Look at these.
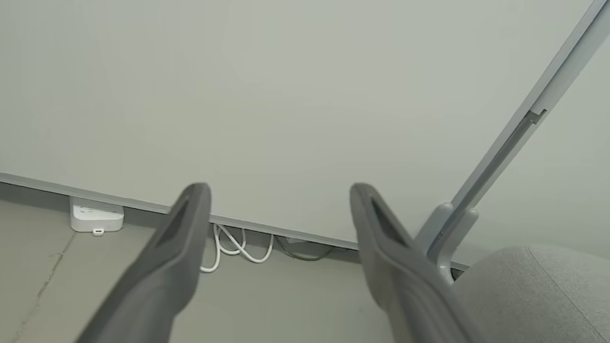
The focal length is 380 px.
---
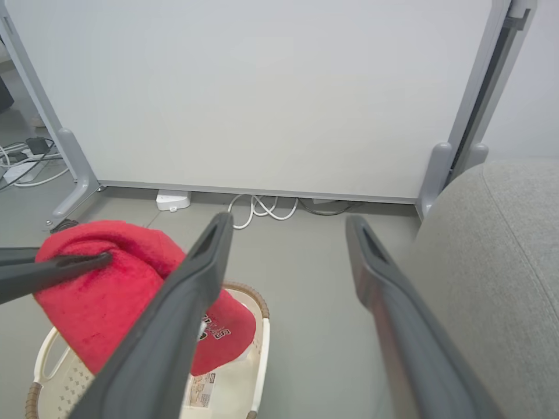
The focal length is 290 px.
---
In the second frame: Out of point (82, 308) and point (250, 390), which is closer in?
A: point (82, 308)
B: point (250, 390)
A
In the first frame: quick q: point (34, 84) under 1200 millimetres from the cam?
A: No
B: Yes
B
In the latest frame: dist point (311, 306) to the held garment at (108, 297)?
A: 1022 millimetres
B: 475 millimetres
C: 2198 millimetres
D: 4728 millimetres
B
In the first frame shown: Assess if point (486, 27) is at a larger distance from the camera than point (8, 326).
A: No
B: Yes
B
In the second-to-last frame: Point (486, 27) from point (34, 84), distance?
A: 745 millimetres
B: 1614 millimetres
A
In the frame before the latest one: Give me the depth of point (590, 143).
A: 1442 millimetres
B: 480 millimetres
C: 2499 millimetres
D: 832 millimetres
D
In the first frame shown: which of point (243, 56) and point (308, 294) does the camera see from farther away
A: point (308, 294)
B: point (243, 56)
A
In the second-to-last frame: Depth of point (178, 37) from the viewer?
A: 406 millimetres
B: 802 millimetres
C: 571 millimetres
C
